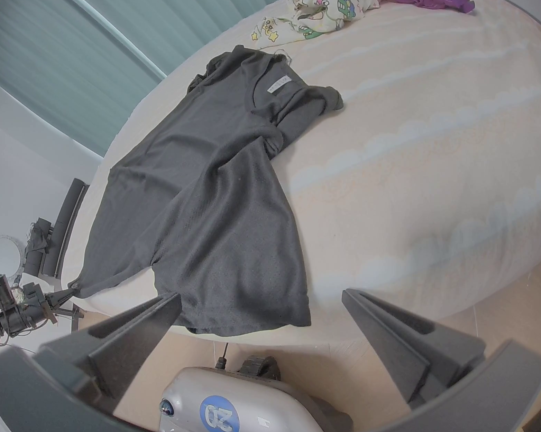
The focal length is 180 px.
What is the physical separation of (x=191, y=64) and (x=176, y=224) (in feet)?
2.983

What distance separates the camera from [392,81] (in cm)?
12.3

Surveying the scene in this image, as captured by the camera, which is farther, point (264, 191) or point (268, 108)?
point (268, 108)

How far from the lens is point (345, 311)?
0.093m

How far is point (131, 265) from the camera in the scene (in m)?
0.193

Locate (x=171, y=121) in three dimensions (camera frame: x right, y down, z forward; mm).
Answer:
(-213, -204, 322)

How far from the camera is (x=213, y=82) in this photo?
29.5 cm

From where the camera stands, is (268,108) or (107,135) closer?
(268,108)

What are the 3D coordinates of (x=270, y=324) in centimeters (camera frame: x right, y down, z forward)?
(0.1, 6.8, 10.3)

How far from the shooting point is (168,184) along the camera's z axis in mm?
209

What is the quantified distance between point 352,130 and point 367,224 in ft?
0.254

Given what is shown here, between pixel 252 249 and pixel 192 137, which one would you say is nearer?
pixel 252 249

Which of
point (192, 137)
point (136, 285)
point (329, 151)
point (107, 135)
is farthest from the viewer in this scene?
point (107, 135)

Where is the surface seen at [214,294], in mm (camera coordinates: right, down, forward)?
(-40, 57, 120)

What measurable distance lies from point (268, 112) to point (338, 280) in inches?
6.19

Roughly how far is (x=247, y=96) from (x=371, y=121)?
16.9cm

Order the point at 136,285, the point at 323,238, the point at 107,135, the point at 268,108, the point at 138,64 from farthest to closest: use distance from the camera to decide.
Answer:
the point at 107,135 → the point at 138,64 → the point at 136,285 → the point at 268,108 → the point at 323,238

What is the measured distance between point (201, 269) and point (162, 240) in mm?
76

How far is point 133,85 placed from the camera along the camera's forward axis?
3.766ft

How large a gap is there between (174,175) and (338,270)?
218 millimetres

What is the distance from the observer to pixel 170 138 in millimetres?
270

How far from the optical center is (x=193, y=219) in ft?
0.515

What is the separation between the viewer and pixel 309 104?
0.146 m
